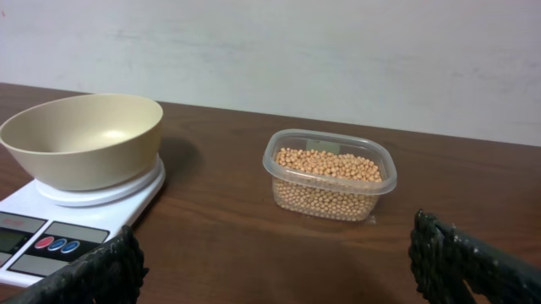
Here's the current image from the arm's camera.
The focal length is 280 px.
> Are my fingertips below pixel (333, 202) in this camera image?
Yes.
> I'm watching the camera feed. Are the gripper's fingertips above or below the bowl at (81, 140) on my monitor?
Below.
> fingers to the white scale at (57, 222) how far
~29.8 centimeters.
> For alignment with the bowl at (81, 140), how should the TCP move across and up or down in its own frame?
Left: 26.1 centimeters, then down: 7.3 centimeters.
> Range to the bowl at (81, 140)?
~37.8 centimeters.
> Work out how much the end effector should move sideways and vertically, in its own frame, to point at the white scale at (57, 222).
Left: 22.5 centimeters, then down: 11.8 centimeters.
